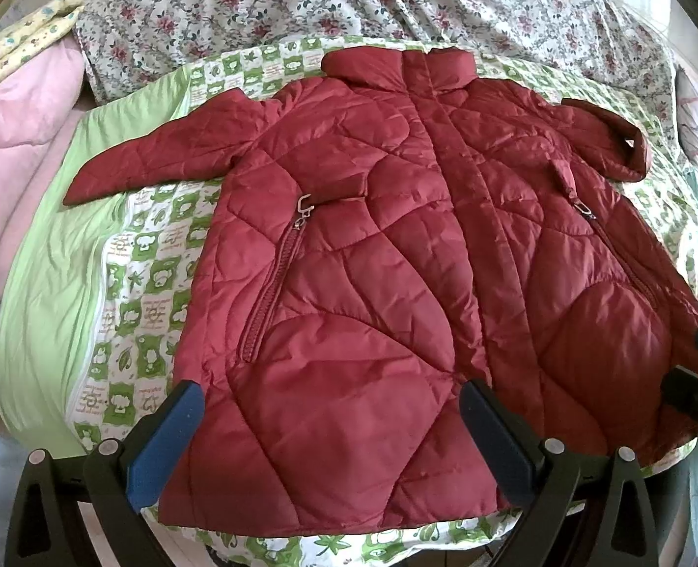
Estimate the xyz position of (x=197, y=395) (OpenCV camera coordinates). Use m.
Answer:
(-0.056, 0.042, 0.097)

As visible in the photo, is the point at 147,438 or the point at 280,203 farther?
the point at 280,203

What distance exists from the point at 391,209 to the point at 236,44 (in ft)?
1.709

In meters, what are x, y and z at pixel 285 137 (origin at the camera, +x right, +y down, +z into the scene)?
(-0.071, -0.170, 0.316)

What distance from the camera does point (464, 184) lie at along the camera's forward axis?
282 millimetres

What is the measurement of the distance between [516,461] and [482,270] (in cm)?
19.3

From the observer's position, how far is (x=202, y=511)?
0.408 ft

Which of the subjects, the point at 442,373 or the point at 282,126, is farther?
the point at 282,126

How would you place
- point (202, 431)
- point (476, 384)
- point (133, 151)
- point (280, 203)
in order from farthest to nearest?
1. point (133, 151)
2. point (280, 203)
3. point (202, 431)
4. point (476, 384)

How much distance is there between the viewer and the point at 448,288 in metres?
0.231

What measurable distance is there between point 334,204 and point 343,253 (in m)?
0.054

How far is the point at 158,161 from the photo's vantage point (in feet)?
1.117

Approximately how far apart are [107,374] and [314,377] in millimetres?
232

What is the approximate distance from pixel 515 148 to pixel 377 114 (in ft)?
0.570

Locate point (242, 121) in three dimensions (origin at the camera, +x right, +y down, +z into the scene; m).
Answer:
(-0.130, -0.205, 0.323)

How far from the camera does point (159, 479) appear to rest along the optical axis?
63mm

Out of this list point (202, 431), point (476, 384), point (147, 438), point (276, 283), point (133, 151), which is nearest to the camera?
point (147, 438)

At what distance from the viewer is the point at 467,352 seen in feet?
0.699

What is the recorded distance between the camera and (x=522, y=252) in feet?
0.764

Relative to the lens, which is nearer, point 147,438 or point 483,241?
point 147,438

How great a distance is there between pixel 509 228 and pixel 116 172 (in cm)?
53.8

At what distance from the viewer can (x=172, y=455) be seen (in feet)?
0.240

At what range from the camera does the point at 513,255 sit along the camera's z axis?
23.4 centimetres
